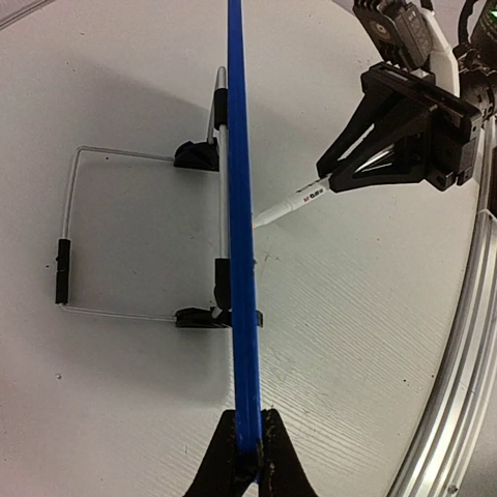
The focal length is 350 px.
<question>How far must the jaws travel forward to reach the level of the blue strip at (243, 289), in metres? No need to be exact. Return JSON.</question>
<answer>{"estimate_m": 0.01}</answer>
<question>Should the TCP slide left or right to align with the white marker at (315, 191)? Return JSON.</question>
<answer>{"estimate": "right"}</answer>
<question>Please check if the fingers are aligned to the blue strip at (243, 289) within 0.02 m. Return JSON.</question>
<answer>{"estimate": false}</answer>
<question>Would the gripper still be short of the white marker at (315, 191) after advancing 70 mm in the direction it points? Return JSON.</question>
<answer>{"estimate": true}</answer>
